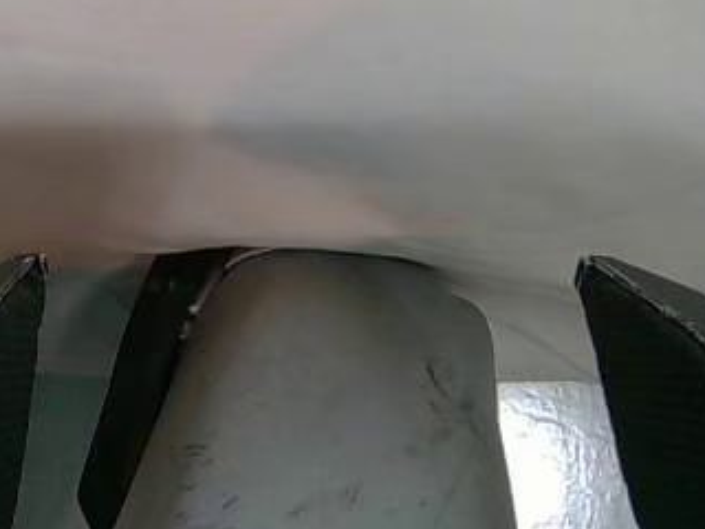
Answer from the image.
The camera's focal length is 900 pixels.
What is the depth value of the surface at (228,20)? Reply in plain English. The distance between the lens and the surface at (228,20) is 11.6cm.
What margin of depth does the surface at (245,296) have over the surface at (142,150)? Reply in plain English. The extra depth of the surface at (245,296) over the surface at (142,150) is 3.0cm.
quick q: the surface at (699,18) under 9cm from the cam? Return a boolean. False
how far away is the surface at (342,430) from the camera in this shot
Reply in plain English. Judging by eye, the surface at (342,430) is 14.3cm from the camera.
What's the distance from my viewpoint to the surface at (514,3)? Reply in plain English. Looking through the camera, the surface at (514,3) is about 11.5cm away.
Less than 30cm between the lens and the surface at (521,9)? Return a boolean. True
